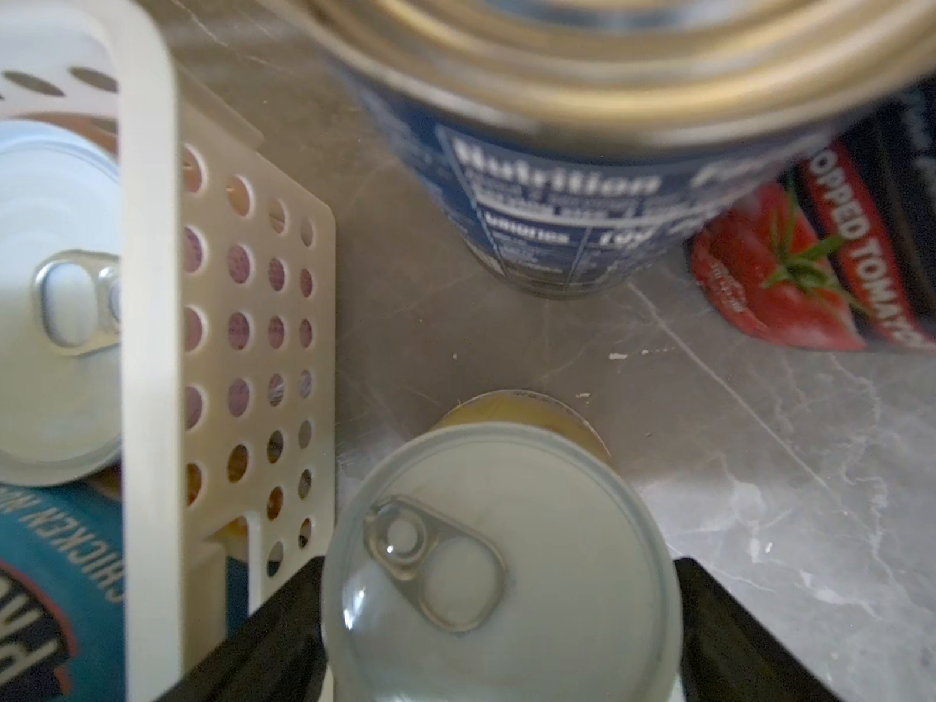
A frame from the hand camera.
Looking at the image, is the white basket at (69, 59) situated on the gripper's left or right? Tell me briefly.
Looks like left.
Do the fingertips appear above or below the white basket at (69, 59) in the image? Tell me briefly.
The fingertips appear below the white basket at (69, 59) in the image.
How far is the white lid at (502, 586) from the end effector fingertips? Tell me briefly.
1.7 centimetres, roughly.
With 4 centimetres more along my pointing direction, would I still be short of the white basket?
no
